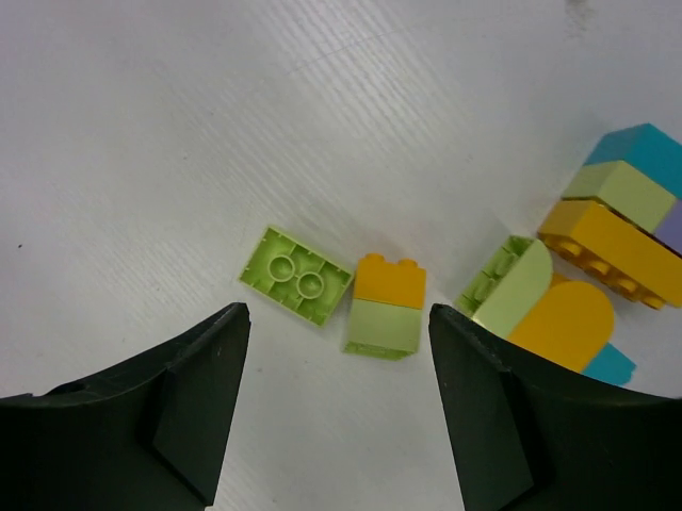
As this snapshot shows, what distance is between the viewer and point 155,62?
0.680 feet

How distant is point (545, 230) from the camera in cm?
20.8

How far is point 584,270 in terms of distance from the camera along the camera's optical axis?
0.686 ft

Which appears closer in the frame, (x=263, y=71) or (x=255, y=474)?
(x=263, y=71)

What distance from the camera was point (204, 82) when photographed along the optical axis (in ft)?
0.683

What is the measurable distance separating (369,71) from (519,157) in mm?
86

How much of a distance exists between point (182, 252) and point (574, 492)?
0.199 m

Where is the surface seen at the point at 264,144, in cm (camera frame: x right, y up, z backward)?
(-3.6, 5.5, -21.1)

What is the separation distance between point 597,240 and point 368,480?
0.564ft

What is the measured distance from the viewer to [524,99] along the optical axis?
20.7cm

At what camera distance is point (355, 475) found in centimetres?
23.3

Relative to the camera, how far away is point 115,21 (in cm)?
20.5

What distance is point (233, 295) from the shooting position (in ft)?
0.725

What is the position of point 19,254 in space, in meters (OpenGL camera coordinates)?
(-0.168, -0.001, -0.220)

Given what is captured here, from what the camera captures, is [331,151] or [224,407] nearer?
[224,407]

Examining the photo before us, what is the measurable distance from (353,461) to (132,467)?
0.609 feet

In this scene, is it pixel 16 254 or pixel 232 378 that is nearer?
pixel 232 378
